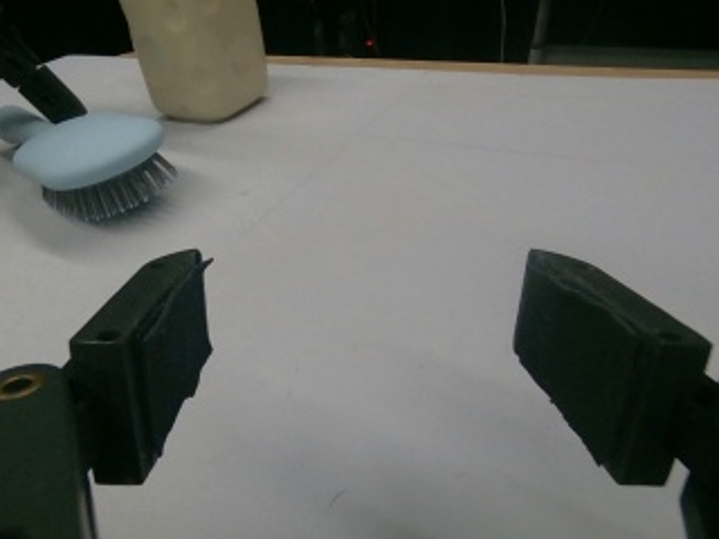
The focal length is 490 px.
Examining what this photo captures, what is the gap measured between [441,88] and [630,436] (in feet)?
1.200

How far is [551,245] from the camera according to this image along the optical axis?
22.3cm

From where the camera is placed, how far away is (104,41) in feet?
4.188

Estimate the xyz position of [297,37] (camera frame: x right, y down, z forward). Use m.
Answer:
(-0.225, -0.839, 1.742)

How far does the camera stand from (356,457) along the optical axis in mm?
146

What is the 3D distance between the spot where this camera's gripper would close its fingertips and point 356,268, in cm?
10.6

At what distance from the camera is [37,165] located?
245mm

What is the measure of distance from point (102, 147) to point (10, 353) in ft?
0.374

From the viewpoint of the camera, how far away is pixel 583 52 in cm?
151.6

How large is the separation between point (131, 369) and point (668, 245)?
22.4 centimetres

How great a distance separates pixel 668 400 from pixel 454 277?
0.453ft

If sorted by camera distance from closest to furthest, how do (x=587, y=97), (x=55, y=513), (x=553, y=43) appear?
(x=55, y=513) < (x=587, y=97) < (x=553, y=43)

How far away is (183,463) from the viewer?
14.6cm

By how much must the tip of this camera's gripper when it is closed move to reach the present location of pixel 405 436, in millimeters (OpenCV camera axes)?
(14, 45, 38)

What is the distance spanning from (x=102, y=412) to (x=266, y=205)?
0.694 feet

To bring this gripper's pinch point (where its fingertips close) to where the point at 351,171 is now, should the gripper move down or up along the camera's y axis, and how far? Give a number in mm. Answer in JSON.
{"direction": "up", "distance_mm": 65}

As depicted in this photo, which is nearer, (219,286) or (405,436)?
(405,436)

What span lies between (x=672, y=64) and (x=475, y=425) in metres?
1.651

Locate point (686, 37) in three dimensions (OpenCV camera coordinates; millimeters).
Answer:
(894, -640, 1406)

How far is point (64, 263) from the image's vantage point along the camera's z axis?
23.7 centimetres

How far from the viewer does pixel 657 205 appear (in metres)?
0.243

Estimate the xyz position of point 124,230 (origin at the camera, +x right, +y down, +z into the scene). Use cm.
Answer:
(-12.9, -2.2, 25.8)

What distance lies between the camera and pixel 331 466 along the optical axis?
0.144 m

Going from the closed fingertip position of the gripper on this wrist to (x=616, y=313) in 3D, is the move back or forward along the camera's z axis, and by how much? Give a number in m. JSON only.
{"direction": "back", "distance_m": 0.036}

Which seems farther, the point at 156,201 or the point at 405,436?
the point at 156,201

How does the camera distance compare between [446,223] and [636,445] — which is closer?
[636,445]

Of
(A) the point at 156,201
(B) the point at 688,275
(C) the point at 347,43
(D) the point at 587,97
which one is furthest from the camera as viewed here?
(C) the point at 347,43
